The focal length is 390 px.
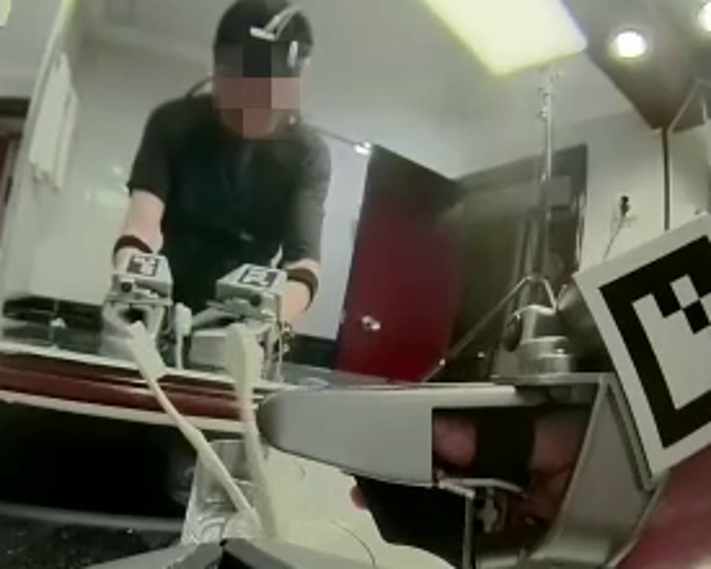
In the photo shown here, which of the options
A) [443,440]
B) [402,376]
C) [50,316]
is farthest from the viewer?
[402,376]

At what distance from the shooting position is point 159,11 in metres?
1.37

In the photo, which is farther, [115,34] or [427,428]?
[115,34]

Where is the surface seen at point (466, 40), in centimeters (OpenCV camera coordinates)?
(33.9, -67.2, 106.9)

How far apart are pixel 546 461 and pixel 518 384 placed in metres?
0.03

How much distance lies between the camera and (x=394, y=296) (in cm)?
202.6

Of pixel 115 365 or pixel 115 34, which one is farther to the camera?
pixel 115 34

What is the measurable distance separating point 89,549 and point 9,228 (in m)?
0.25

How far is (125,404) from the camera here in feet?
0.80

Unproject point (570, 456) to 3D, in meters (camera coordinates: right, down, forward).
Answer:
(0.077, 0.055, 0.128)

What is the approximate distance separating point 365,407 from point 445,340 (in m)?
2.15

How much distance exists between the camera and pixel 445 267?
2.23 m

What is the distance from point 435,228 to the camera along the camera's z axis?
2.21 metres

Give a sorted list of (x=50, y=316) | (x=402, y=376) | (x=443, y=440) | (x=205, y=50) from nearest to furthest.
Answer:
(x=443, y=440)
(x=50, y=316)
(x=205, y=50)
(x=402, y=376)

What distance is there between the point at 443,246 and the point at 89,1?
2023 millimetres

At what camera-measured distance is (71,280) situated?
51.54 inches

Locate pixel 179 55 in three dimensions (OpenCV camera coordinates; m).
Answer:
(-0.740, -1.111, 1.612)

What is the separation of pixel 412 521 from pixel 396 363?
1.88 m

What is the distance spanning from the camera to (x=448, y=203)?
7.489 feet

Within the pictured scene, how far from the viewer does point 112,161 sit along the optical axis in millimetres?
1424

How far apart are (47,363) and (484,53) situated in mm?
1280

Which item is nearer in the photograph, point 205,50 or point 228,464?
point 228,464

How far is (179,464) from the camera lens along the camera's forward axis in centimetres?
26.8
